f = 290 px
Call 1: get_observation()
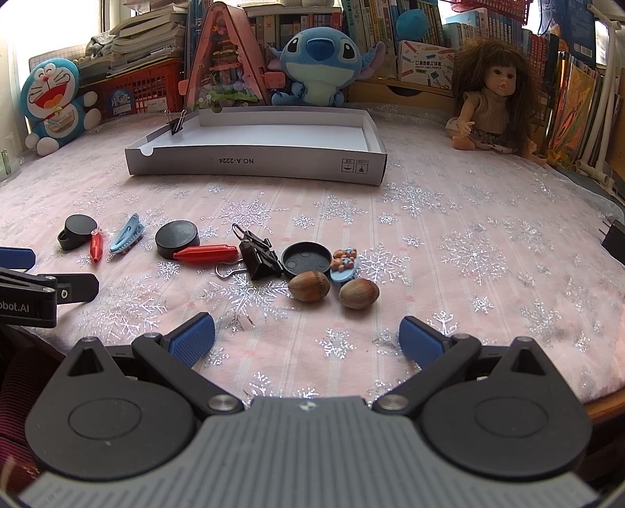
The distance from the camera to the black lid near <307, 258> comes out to 195 mm.
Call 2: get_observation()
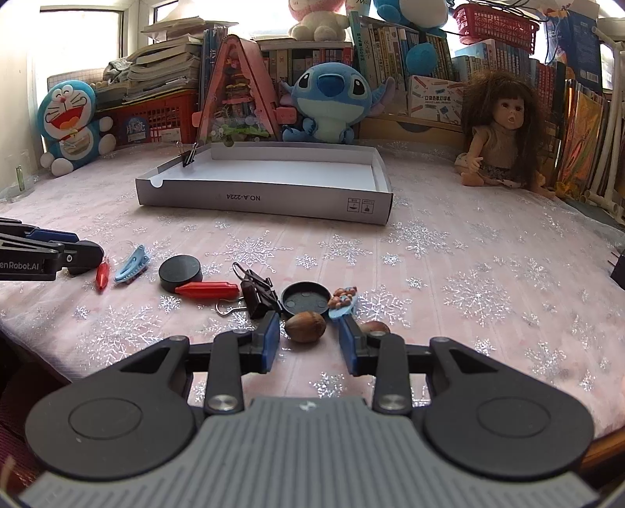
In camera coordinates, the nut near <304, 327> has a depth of 161 mm.
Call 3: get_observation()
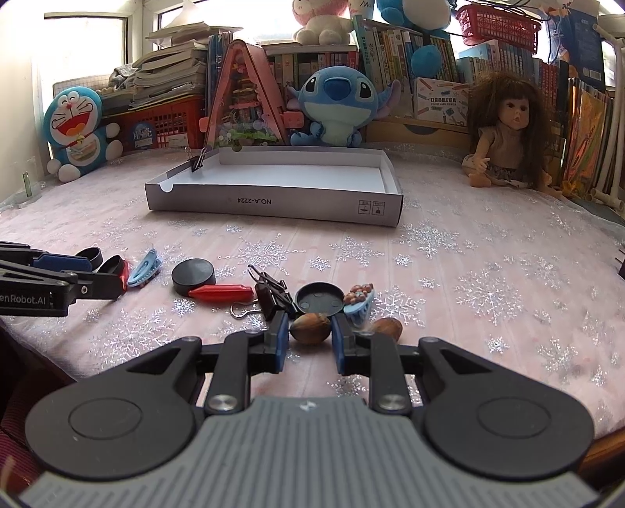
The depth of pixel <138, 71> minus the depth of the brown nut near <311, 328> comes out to 423 mm.
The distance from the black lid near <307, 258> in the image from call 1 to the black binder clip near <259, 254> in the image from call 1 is 34 mm.
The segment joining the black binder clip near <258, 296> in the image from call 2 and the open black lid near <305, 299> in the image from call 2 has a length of 34 mm.
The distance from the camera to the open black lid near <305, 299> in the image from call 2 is 194 mm.
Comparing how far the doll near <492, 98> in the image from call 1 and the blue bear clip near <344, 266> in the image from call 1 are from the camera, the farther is the doll.
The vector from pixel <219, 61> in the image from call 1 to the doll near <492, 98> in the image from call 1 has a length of 520 mm.
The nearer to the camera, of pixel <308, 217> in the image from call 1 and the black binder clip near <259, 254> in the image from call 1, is the black binder clip near <259, 254> in the image from call 1.
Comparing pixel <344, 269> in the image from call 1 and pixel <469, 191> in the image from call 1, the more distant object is pixel <469, 191> in the image from call 1.
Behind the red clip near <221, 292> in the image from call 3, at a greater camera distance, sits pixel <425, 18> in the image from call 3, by 289 mm.
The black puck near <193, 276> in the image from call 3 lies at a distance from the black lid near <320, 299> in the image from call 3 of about 92 mm.
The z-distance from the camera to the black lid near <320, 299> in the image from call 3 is 194 mm.
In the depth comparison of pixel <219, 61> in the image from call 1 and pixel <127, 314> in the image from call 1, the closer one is pixel <127, 314> in the image from call 1.
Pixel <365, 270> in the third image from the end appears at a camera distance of 193 mm.
